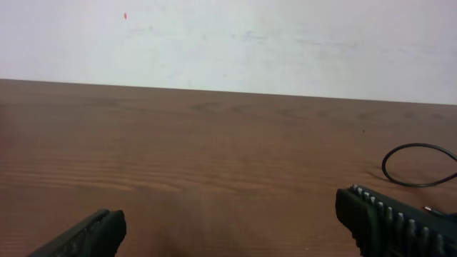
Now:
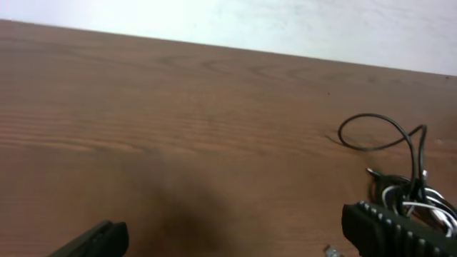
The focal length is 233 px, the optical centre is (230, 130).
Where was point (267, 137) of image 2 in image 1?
[305, 175]
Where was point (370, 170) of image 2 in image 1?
[428, 208]
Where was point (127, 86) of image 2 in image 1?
[166, 130]
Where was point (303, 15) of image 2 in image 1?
[326, 59]
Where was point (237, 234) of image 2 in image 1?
out of view
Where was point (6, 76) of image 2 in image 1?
[66, 126]
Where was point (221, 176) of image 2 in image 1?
[260, 215]
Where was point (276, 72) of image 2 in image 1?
[306, 113]
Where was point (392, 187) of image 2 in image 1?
out of view
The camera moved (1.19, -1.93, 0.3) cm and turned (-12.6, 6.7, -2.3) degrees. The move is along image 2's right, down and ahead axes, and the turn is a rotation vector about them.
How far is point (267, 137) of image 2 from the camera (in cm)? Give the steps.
Match in image 1: (305, 175)
Lens distortion: small
Without the rotation = (305, 175) rotated by (12.6, -6.7, 2.3) degrees = (274, 125)
Disparity in y = 125 - 137 = -12 px
Pixels from centre = 125 - 130 = -5 px
Depth = (focal length * move down - pixels from centre * move ahead) / disparity = (233 * (-1.93) - (-5) * 0.3) / (-12) = (-449.69 - (-1.5)) / (-12) = -448.19 / (-12) = 37.3 cm
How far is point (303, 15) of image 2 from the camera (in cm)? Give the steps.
Match in image 1: (326, 59)
Lens distortion: small
Without the rotation = (326, 59) rotated by (12.6, -6.7, 2.3) degrees = (307, 6)
Disparity in y = 6 - 15 = -9 px, too small to triangulate
Depth ≈ 55.3 cm
